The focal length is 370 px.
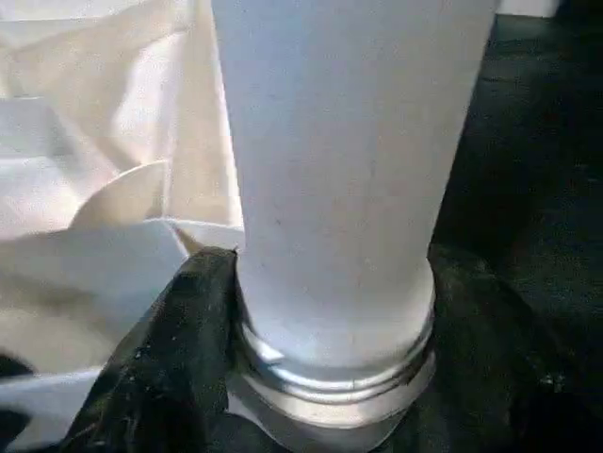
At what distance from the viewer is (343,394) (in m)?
0.076

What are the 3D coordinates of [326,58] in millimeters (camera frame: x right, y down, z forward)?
(3, -21, 45)

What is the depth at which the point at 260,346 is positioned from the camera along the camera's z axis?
0.079 metres

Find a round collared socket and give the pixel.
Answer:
(329, 377)

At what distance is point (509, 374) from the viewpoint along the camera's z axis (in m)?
0.059

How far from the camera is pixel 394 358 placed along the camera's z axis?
0.075 metres

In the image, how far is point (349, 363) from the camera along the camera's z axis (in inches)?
2.90

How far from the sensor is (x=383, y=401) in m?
0.077

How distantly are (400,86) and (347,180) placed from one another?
0.047 ft

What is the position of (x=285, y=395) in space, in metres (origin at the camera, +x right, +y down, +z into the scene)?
(-0.004, 0.036, 0.079)

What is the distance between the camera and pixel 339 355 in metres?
0.073

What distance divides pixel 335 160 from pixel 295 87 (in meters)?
0.011

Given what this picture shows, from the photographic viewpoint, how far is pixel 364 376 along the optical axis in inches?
2.94

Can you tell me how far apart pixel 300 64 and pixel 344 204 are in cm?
2.0
